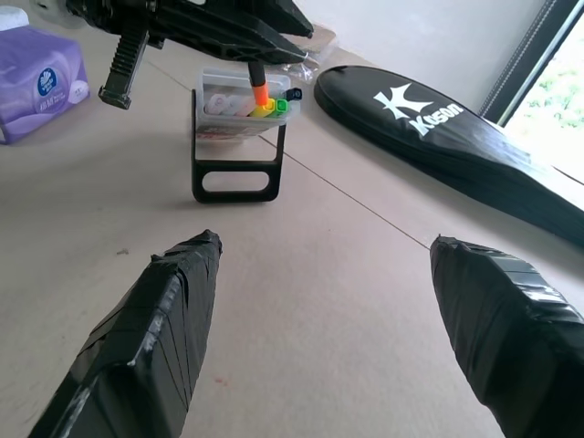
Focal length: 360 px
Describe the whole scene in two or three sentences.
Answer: A pale surface holds a clear container of markers in a black frame, with a purple packet to the left and a long black Kason case to the right. A black robotic gripper reaches in from the top, near an orange-ended marker. Two black-wrapped gripper fingers are visible in the foreground.
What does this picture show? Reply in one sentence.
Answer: It shows a gripper's view of a light tabletop where another black gripper is at a container of markers, with a black case and a purple packet nearby.
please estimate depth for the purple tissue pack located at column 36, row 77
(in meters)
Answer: 0.318
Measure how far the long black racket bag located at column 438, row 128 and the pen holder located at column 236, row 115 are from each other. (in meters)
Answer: 0.292
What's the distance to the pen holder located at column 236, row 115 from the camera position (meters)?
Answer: 0.275
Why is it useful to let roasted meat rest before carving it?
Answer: Resting helps the meat keep more of its juices when it is cut.
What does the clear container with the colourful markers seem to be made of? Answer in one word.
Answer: Plastic
